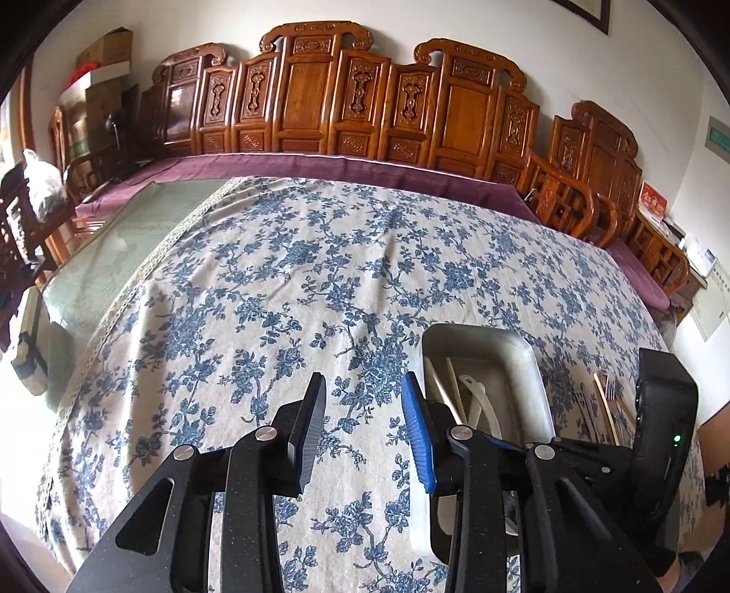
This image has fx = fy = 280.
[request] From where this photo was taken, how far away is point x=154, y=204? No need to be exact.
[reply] Estimated at 19 in.
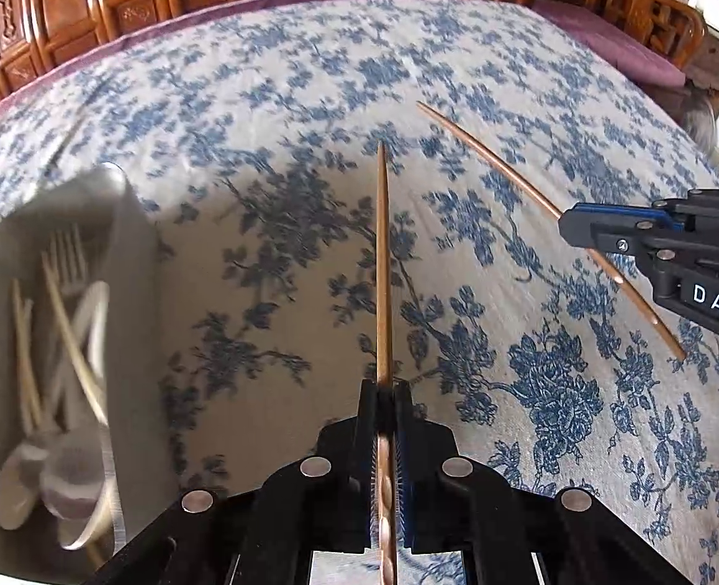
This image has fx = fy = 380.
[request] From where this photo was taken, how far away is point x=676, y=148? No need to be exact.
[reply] Estimated at 11 in.
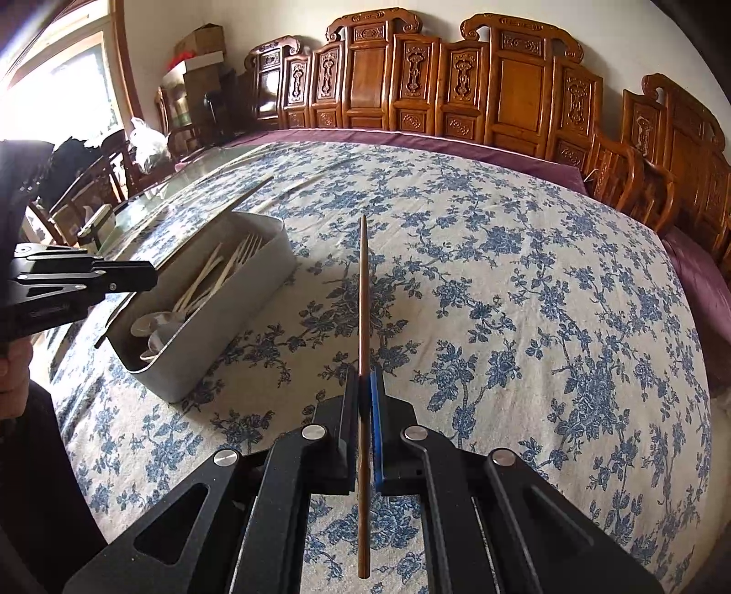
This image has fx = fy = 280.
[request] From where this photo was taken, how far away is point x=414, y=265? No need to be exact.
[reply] Estimated at 11 in.
